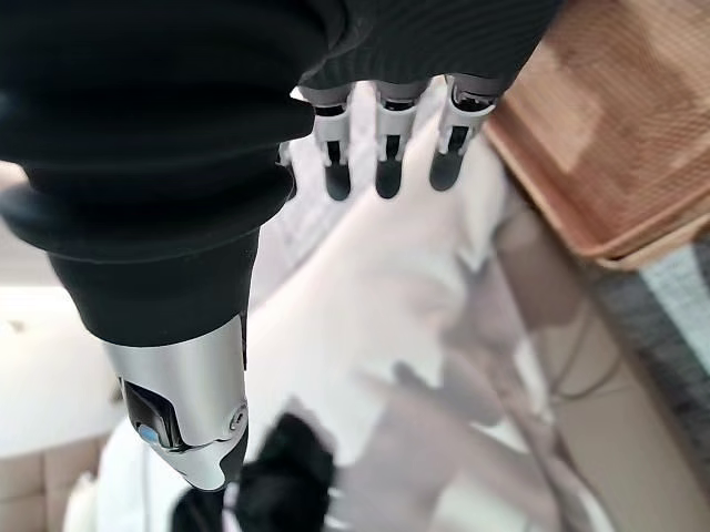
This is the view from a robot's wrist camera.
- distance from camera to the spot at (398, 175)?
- 165 millimeters.
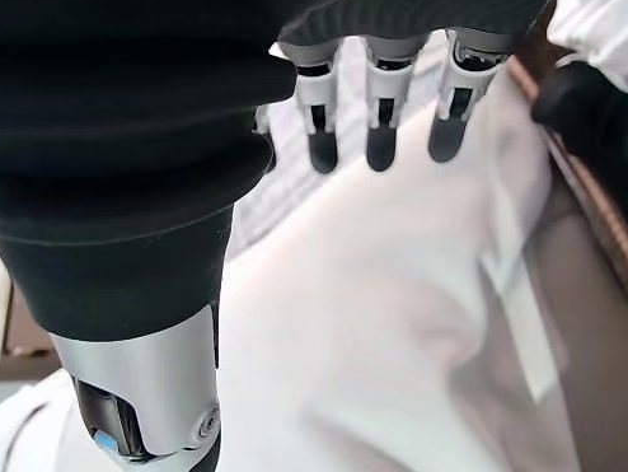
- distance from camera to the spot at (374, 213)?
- 346 millimeters.
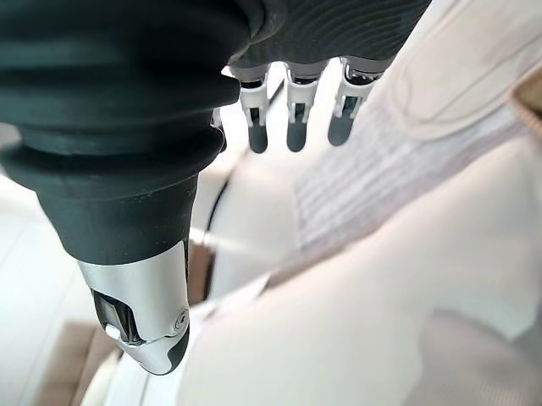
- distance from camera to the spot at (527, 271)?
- 261 millimeters.
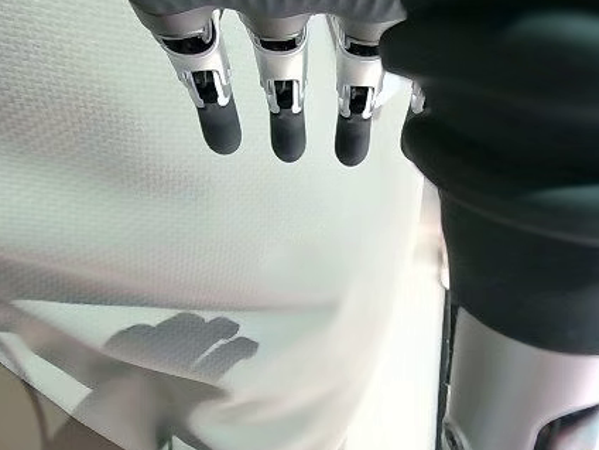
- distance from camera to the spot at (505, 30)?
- 51 millimeters.
